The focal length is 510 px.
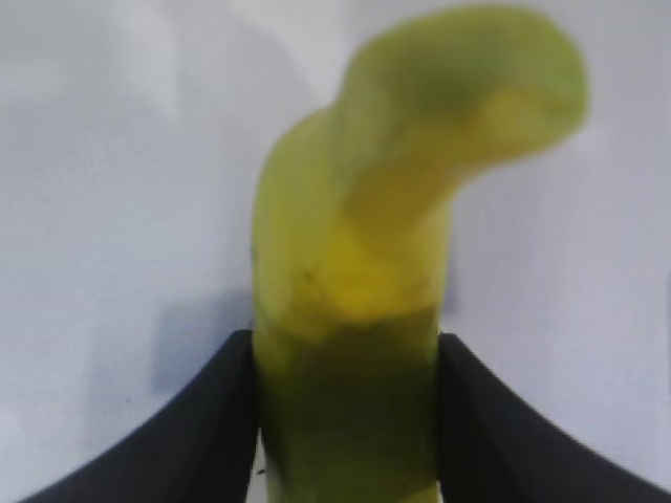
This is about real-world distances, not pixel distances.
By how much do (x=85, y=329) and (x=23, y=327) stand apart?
0.045ft

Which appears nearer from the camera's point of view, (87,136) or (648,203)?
(87,136)

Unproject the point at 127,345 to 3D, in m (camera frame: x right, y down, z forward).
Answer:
(-0.050, 0.027, 0.125)

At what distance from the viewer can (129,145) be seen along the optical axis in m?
0.124

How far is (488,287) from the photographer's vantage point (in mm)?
138

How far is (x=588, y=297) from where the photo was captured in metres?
0.143

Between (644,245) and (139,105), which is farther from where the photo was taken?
(644,245)

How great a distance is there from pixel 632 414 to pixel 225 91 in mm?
141

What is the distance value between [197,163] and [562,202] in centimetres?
9.7

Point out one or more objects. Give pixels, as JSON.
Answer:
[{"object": "banana", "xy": [358, 272]}]

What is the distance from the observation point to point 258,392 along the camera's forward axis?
4.44 inches

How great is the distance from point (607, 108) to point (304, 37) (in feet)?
0.276

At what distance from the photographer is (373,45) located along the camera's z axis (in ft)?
0.423

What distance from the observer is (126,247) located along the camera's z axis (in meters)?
0.124

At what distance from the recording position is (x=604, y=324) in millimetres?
144

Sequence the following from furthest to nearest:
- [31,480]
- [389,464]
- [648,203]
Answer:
[648,203] > [31,480] > [389,464]

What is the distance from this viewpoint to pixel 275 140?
0.128 m

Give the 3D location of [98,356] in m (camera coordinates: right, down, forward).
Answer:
(-0.057, 0.029, 0.124)
